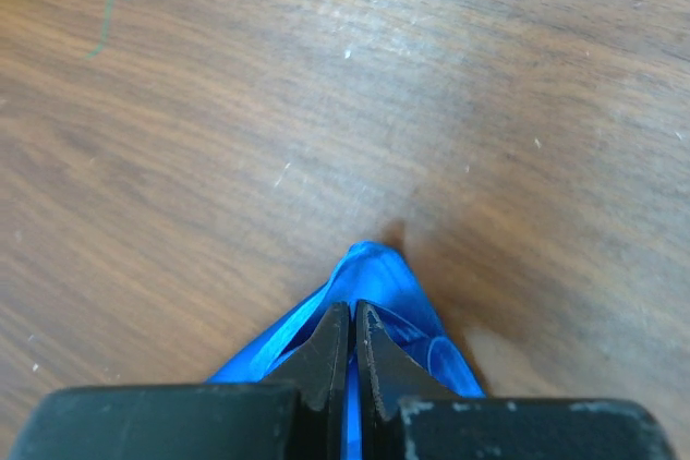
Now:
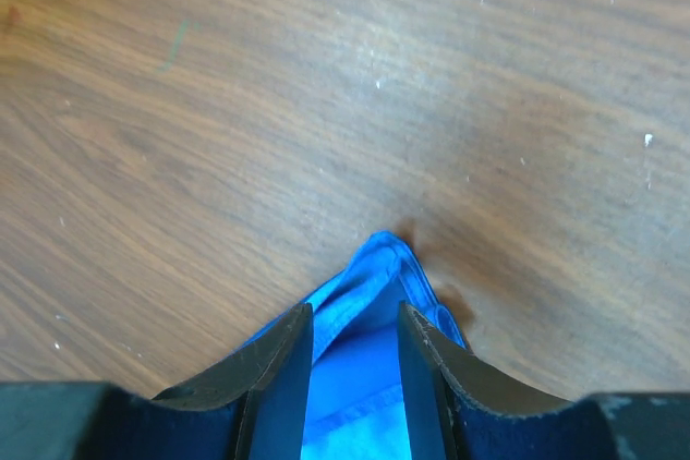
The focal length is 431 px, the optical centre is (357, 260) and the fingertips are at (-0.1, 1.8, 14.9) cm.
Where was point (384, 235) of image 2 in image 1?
[367, 246]
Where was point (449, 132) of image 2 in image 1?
[441, 110]
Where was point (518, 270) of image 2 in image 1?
[537, 281]
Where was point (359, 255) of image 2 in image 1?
[340, 268]
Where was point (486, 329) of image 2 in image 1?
[498, 351]
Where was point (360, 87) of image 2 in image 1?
[326, 59]
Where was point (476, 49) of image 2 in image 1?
out of view
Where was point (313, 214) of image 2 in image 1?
[284, 219]
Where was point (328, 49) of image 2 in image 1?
[283, 13]
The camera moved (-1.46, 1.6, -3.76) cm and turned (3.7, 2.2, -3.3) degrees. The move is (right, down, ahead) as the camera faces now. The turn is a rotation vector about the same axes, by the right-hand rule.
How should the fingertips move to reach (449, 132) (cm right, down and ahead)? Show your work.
In image 1: (441, 110)
Lens distortion: small
Without the rotation = (441, 110) rotated by (-3.7, -2.2, 3.3) degrees = (430, 146)
Shift in x = 430 - 449 = -19 px
Pixels from centre = 430 - 357 = 73 px
Depth = (focal length * move right - pixels from centre * move ahead) / shift = (431 * (-1.46) - 73 * (-3.76)) / (-19) = (-629.26 - (-274.48)) / (-19) = -354.78 / (-19) = 18.7 cm
Right of the camera = (x - centre x) * depth / focal length = (449 - 357) * 18.7 / 431 = 4.0 cm
Down from the camera = (y - centre y) * depth / focal length = (132 - 260) * 18.7 / 431 = -5.6 cm
Offset = (right, down, depth) - fingertips = (4.0, -5.6, 18.7) - (-0.1, 1.8, 14.9) = (4.1, -7.4, 3.8) cm
Between the fingers? no
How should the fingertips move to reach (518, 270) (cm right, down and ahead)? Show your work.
In image 1: (537, 281)
Lens distortion: small
Without the rotation = (537, 281) rotated by (-3.7, -2.2, 3.3) degrees = (517, 318)
Shift in y = 318 - 270 = 48 px
Pixels from centre = 318 - 260 = 58 px
Depth = (focal length * move down - pixels from centre * move ahead) / shift = (431 * 1.6 - 58 * (-3.76)) / 48 = (689.6 - (-218.08)) / 48 = 907.68 / 48 = 18.9 cm
Right of the camera = (x - centre x) * depth / focal length = (518 - 357) * 18.9 / 431 = 7.1 cm
Down from the camera = (y - centre y) * depth / focal length = (270 - 260) * 18.9 / 431 = 0.4 cm
Offset = (right, down, depth) - fingertips = (7.1, 0.4, 18.9) - (-0.1, 1.8, 14.9) = (7.2, -1.4, 4.0) cm
Between the fingers? no
